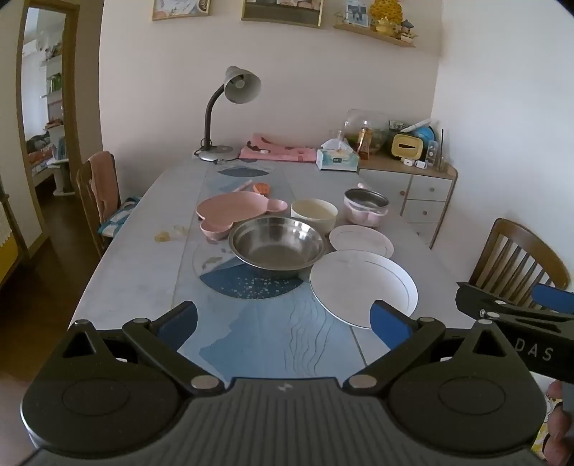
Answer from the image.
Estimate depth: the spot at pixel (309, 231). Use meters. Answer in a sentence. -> Along the camera's viewing axis, the spot at pixel (309, 231) is 0.58 metres out.
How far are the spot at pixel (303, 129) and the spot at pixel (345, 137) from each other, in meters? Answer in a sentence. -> The distance from the spot at pixel (303, 129) to the spot at pixel (345, 137) is 0.24 metres.
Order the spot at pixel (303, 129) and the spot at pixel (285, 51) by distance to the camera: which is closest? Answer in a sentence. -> The spot at pixel (303, 129) and the spot at pixel (285, 51) differ in depth, and the closer of them is the spot at pixel (285, 51).
